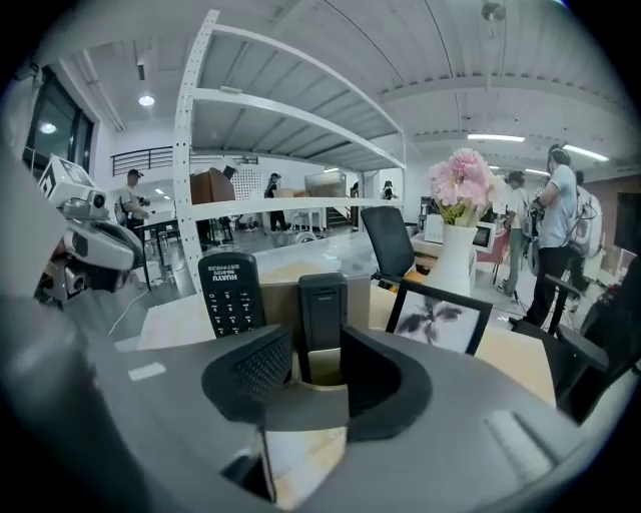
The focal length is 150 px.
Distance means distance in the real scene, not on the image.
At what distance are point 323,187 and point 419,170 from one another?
14.638 feet

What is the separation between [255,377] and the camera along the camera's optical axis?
2.60 inches

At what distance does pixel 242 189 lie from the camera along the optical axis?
29.37 inches

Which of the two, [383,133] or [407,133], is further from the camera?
[407,133]

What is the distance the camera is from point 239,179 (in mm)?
722

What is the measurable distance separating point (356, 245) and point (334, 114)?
4.062 ft

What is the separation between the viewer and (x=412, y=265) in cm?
98.8

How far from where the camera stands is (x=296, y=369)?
0.114 metres

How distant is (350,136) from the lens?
802 mm

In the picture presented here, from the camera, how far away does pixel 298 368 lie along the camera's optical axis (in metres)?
0.119

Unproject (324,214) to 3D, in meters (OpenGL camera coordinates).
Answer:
(0.164, 0.964, -3.875)

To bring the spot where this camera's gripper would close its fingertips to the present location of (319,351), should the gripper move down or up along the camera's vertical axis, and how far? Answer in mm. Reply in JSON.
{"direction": "down", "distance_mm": 40}

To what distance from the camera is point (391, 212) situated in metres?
0.948

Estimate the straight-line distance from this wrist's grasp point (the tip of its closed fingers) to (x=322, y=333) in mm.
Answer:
29

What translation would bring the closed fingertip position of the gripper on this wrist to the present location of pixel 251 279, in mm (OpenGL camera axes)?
(-45, 32, -6)

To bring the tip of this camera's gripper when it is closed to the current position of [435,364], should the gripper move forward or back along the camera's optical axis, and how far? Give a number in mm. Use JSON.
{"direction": "back", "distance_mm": 60}

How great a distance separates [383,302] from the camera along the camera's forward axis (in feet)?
1.150

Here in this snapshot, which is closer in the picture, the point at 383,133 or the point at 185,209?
the point at 185,209

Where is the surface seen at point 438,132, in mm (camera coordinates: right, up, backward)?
(2949, 2920, -2541)

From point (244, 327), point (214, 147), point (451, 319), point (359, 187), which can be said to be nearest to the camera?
point (244, 327)

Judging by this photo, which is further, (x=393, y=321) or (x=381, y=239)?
(x=381, y=239)

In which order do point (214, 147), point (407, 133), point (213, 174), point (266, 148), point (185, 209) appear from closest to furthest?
point (185, 209), point (213, 174), point (214, 147), point (266, 148), point (407, 133)

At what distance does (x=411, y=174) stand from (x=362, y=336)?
18.024 ft

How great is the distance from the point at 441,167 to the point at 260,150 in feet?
3.929

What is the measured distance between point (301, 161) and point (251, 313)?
1464 mm

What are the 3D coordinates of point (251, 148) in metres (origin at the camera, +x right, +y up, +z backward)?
(-0.476, 0.747, -0.925)

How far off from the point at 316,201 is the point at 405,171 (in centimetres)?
144.0
